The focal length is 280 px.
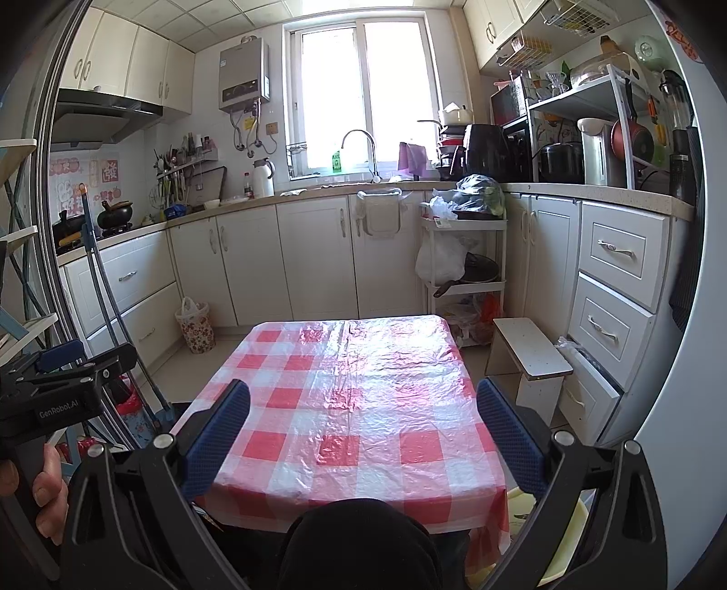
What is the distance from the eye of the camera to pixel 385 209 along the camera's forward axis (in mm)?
1185

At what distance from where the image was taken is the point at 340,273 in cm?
144.6

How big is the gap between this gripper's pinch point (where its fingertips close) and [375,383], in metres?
0.376

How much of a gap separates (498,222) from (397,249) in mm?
509

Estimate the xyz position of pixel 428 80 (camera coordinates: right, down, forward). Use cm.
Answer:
(47.5, -163.4, 151.1)

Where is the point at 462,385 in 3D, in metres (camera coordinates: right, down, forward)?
(0.172, 0.143, 0.449)

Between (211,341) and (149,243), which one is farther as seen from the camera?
(211,341)

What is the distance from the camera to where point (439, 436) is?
35.1cm

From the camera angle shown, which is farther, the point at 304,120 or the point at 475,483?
the point at 304,120

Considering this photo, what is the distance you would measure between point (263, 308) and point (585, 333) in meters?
1.548

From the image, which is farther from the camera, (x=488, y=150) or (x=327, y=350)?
(x=488, y=150)

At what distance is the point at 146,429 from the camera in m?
0.710

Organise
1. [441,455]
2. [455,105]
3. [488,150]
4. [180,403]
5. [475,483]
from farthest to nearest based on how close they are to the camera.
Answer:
[455,105], [488,150], [180,403], [441,455], [475,483]

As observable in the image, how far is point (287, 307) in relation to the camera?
153.8cm

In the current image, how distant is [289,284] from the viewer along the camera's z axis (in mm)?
1486

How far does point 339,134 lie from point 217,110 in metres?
0.984

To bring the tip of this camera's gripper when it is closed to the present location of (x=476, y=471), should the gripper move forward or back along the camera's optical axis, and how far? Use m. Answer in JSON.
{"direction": "forward", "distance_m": 0.153}

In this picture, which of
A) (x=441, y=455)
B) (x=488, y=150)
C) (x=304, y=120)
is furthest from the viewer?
(x=304, y=120)

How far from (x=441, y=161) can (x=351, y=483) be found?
1.874 metres

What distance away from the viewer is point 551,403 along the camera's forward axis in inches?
28.62

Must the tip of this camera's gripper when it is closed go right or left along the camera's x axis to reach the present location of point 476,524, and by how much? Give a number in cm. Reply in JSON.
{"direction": "right", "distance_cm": 14.6}

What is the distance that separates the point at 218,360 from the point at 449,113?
77.86 inches

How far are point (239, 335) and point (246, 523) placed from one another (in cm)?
148.2

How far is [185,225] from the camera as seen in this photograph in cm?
136.1

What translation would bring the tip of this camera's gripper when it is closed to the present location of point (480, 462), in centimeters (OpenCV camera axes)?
(14.8, 16.8, 16.5)

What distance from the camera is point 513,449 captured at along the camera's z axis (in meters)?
0.077

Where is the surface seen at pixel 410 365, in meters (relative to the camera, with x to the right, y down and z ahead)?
(0.091, 0.119, 0.530)
